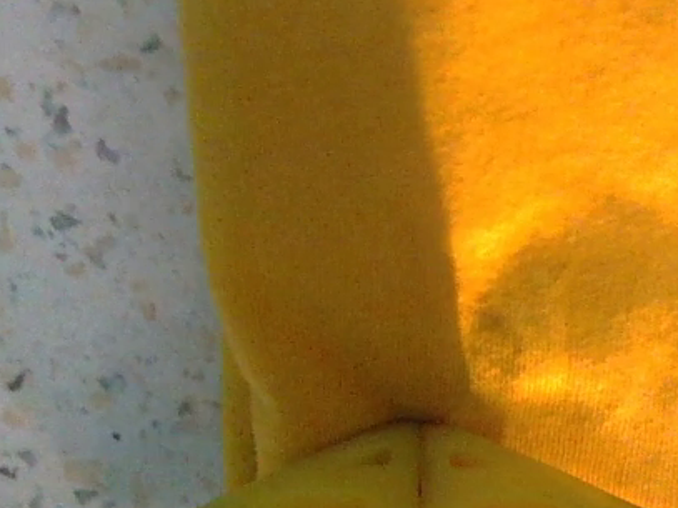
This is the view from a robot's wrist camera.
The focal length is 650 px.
Is distance camera to the spot at pixel <480, 342> smaller than 71 mm?
[A] Yes [B] No
-> [B]
Tell me the distance from the viewpoint to the spot at pixel <610, 315>.
[A] 47 mm [B] 93 mm
-> [B]
Is the spot at pixel <332, 85> less than 49 mm out from the lens?
[A] No [B] Yes
-> [A]
How far away does the spot at pixel <535, 392> sit from the point where this was shot?
[A] 185 mm [B] 47 mm [C] 367 mm [D] 93 mm
-> [D]
Camera distance of the spot at pixel <527, 215>?
[A] 92 mm [B] 53 mm [C] 160 mm
-> [A]
How far away does the spot at pixel <632, 145> sit from the point where this was shot?
[A] 216 mm [B] 59 mm [C] 91 mm [D] 140 mm
-> [C]
